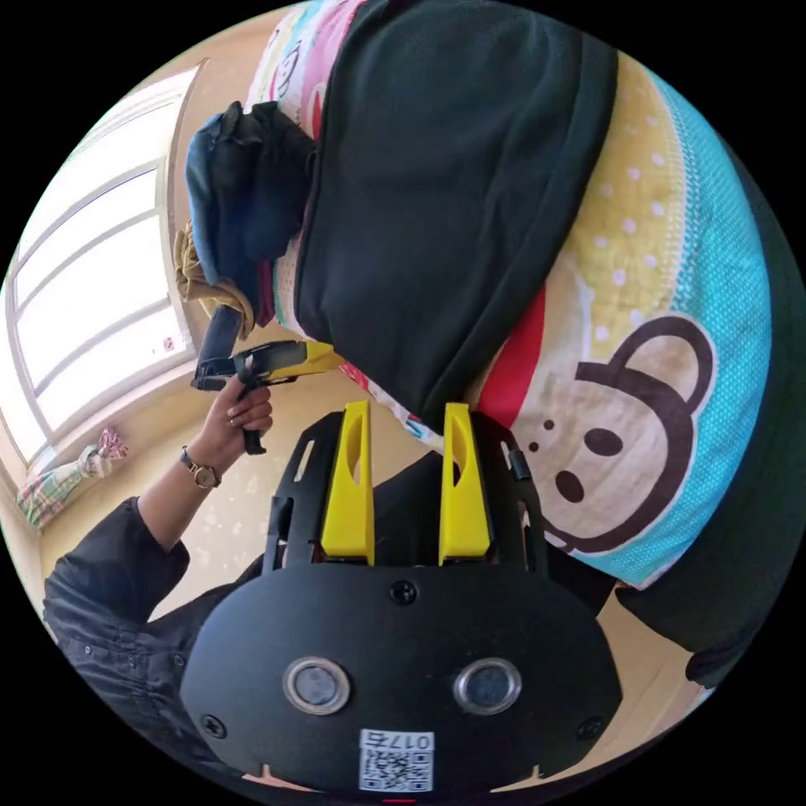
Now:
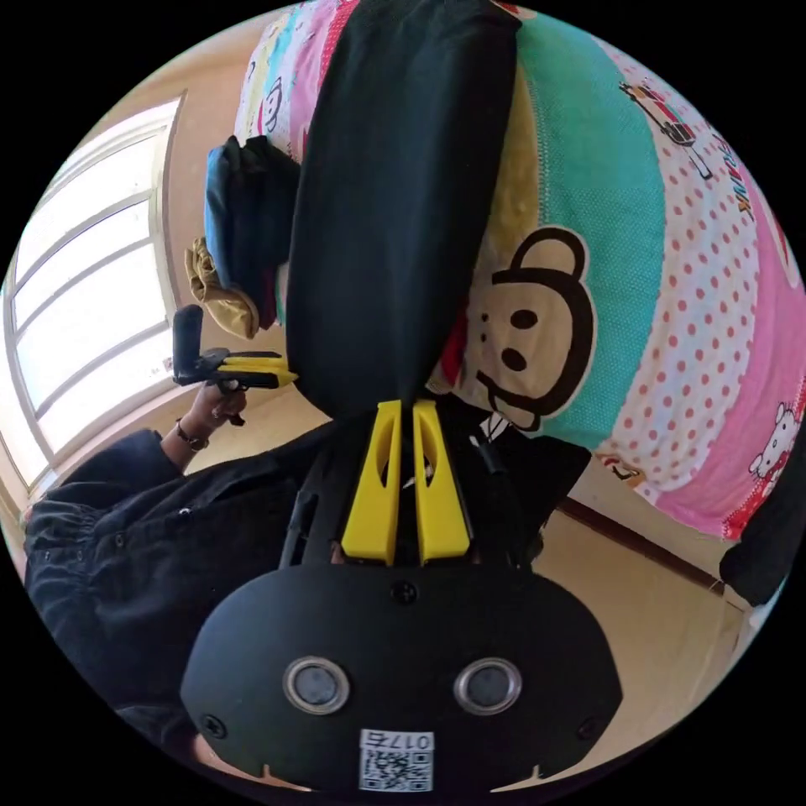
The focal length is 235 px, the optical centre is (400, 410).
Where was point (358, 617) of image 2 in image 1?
on the gripper
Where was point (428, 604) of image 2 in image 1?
on the gripper
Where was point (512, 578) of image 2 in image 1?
on the gripper
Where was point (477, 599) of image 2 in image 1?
on the gripper
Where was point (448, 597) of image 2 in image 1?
on the gripper
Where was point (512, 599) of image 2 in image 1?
on the gripper
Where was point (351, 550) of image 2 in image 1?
on the gripper
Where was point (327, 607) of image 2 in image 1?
on the gripper
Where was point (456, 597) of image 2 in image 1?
on the gripper
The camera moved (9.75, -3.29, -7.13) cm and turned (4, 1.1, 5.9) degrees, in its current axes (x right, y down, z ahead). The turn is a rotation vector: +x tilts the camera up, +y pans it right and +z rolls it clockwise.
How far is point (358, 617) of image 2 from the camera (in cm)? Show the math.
In image 1: it moves with the camera, so can't triangulate
Estimated depth: about 3.9 cm
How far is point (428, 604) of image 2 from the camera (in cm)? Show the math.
In image 1: it moves with the camera, so can't triangulate
Estimated depth: about 4.1 cm
